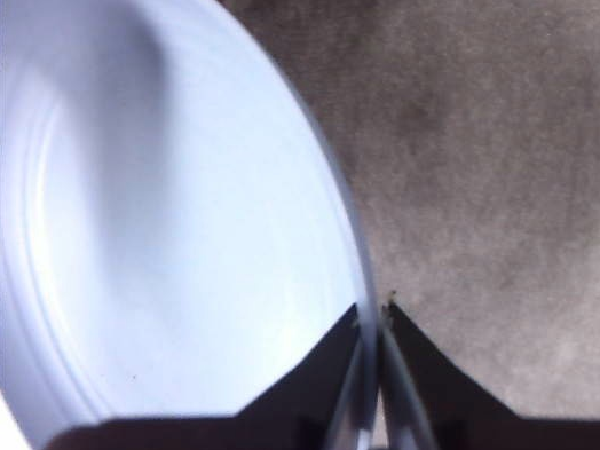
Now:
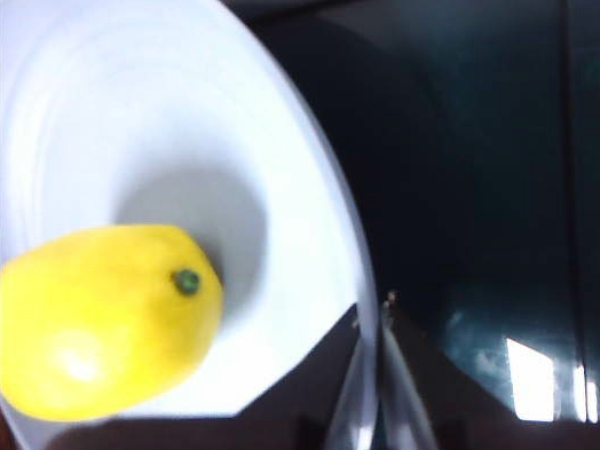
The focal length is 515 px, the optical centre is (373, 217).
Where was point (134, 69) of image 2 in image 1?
out of view
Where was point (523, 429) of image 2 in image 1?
on the gripper
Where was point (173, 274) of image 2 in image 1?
out of view
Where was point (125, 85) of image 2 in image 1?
out of view
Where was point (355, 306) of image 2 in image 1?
on the gripper
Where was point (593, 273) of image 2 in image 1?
out of view
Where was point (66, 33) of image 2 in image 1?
out of view
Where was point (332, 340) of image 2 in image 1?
on the gripper
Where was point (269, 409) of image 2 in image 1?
on the gripper
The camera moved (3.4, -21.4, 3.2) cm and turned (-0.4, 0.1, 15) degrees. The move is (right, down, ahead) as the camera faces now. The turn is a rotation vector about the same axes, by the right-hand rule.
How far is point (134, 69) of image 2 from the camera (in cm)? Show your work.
In image 1: out of view, so can't triangulate
Depth ≈ 16.5 cm
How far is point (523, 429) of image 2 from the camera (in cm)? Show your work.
In image 1: it moves with the camera, so can't triangulate
Depth ≈ 5.7 cm
